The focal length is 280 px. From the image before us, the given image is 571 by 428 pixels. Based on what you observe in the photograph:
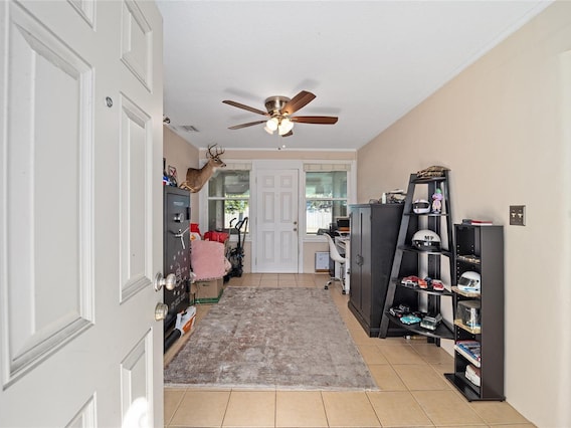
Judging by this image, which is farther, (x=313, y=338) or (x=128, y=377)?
(x=313, y=338)

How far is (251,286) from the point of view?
15.0ft

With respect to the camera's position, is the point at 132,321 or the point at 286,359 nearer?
the point at 132,321

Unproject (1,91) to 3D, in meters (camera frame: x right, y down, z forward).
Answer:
(-0.42, -0.18, 0.41)

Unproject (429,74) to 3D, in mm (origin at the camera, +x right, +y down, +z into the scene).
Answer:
(1248, -1206, 2425)

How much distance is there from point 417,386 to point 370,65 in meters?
2.51

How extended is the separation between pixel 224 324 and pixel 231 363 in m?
0.82

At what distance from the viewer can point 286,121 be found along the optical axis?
2.93m

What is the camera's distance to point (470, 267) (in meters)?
2.09

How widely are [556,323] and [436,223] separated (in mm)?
1234

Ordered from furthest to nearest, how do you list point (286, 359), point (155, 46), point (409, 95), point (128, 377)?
point (409, 95) > point (286, 359) > point (155, 46) > point (128, 377)

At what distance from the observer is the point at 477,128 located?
7.00 feet

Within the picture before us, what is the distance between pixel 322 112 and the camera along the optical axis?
11.0ft

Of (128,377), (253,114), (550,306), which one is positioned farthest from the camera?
(253,114)

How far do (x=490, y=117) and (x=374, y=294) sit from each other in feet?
6.04

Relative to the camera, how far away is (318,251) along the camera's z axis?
18.4 feet

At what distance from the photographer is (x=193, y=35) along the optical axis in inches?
74.1

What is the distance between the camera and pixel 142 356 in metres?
0.92

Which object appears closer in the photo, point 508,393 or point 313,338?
point 508,393

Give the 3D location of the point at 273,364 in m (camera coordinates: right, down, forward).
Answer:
(-0.10, 1.25, 2.30)

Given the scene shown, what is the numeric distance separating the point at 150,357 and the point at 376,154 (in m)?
4.19

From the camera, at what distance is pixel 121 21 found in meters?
0.77

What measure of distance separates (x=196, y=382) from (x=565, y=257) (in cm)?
246
